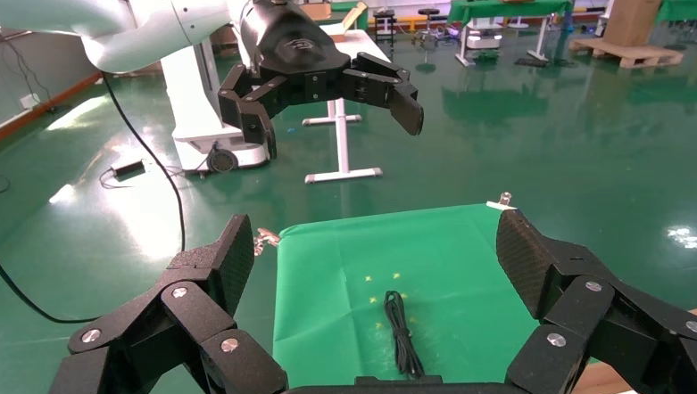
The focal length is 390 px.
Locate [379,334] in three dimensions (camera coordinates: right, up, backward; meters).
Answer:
(0.053, -0.232, -0.650)

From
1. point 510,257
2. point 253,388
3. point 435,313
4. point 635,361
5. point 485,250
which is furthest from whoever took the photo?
point 485,250

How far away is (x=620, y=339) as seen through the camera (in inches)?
3.66

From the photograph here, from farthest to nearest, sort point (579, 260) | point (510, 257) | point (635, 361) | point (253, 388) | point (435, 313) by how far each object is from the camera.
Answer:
point (435, 313) → point (510, 257) → point (579, 260) → point (635, 361) → point (253, 388)

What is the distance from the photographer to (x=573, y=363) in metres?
0.073

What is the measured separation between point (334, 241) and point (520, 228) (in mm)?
736

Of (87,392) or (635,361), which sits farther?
(635,361)

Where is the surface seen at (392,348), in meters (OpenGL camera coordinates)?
(0.071, -0.246, -0.627)

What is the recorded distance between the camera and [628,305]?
96 millimetres

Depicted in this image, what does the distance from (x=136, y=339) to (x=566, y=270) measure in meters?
0.113

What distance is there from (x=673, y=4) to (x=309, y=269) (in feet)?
14.064

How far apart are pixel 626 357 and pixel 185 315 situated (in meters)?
0.107

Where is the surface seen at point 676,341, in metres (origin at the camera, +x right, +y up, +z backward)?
(0.071, -0.032, -0.083)

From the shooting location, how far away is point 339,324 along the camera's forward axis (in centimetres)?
66.8

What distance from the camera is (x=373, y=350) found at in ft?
2.047

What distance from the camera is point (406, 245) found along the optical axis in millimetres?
840

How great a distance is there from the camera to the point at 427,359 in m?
0.610

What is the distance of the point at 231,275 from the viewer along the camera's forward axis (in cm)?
12.2

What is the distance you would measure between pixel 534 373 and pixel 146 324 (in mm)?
88

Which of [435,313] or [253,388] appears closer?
[253,388]

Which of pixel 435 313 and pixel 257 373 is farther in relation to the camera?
pixel 435 313

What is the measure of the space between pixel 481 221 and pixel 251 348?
0.885 metres

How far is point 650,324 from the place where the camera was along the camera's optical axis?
90mm
